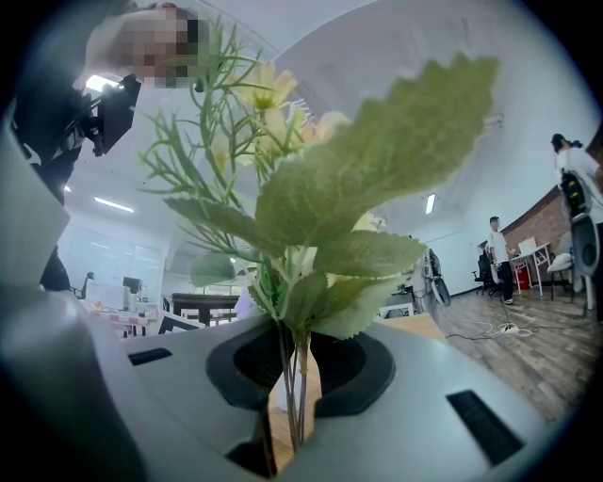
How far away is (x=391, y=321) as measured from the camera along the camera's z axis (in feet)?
2.58
